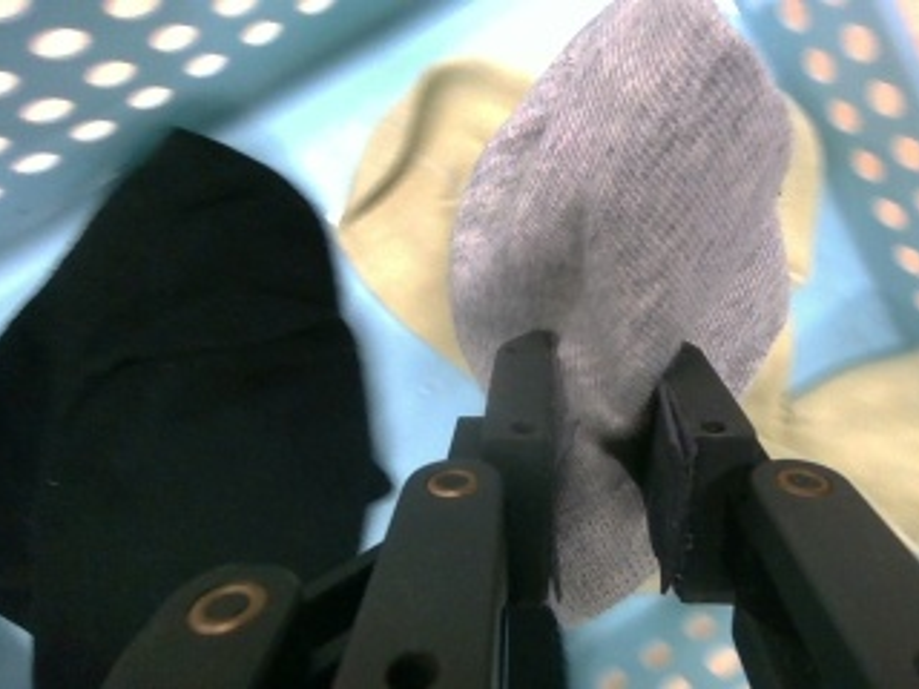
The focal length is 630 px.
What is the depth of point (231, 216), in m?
0.162
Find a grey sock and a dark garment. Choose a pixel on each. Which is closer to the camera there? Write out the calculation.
Grey sock: at (621, 245), depth ≈ 9.1 cm
Dark garment: at (150, 452), depth ≈ 16.5 cm
Depths: 9.1 < 16.5
Answer: grey sock
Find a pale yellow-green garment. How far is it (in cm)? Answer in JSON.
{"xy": [862, 426], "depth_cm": 17.9}
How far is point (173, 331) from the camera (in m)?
0.161
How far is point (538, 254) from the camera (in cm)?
9.6
